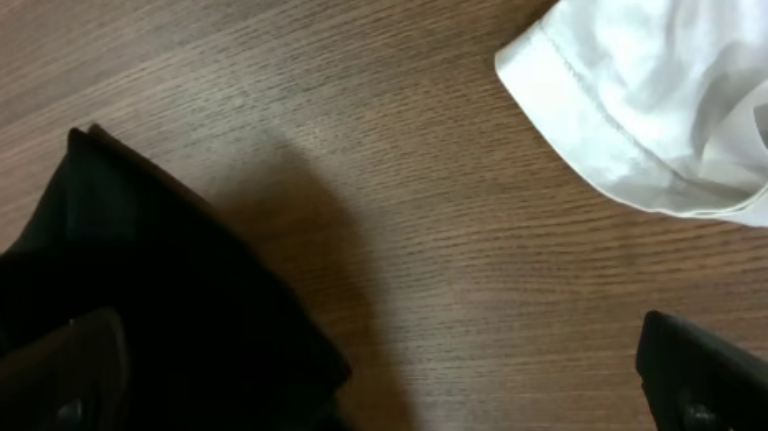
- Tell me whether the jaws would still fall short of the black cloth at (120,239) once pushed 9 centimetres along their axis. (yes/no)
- yes
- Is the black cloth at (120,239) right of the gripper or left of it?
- left
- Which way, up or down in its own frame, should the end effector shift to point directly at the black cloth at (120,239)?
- down
